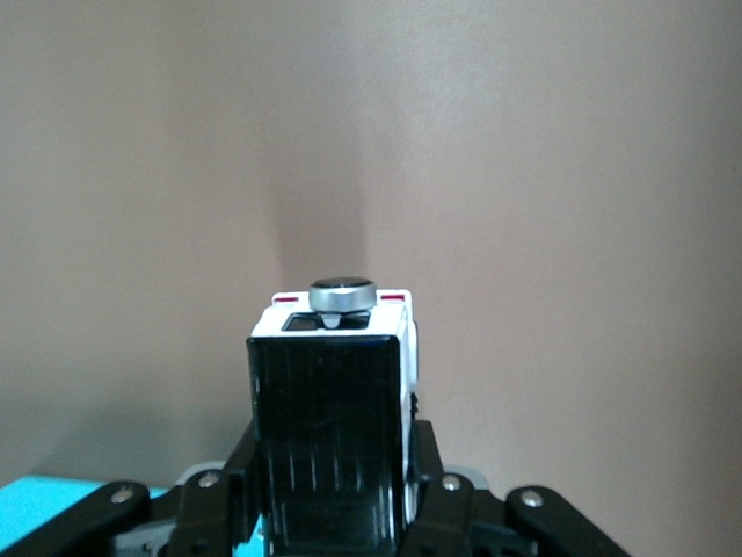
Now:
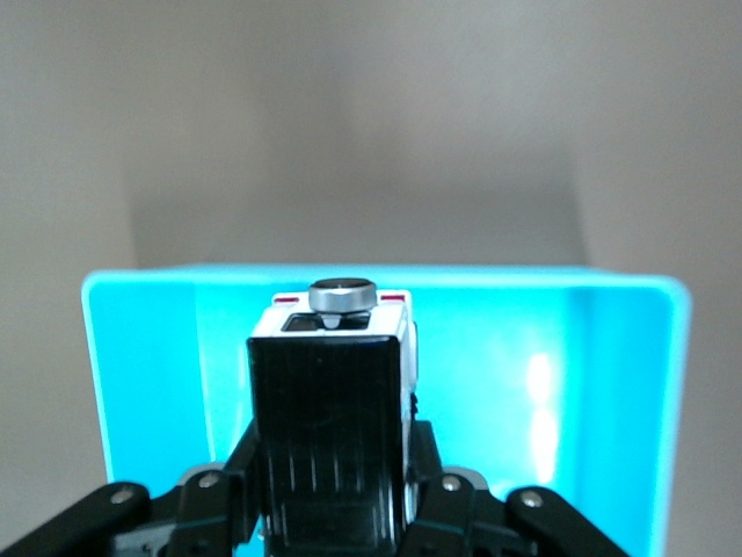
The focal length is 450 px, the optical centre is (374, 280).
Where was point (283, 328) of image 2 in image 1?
moved
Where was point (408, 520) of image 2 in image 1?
moved
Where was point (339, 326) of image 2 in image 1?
moved
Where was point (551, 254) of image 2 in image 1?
hidden
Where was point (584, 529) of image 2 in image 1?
on the gripper
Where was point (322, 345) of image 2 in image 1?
moved
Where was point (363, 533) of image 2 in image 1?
moved
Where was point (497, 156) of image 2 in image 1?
hidden
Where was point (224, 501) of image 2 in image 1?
on the gripper
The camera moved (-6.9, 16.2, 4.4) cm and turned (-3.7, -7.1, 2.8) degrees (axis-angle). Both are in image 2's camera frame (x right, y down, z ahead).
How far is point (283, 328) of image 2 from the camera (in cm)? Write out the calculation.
Match in image 1: it moved, so can't triangulate
Depth ~ 12.5 cm
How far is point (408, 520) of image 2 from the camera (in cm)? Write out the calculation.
Match in image 1: it moved, so can't triangulate
Depth ~ 12.2 cm
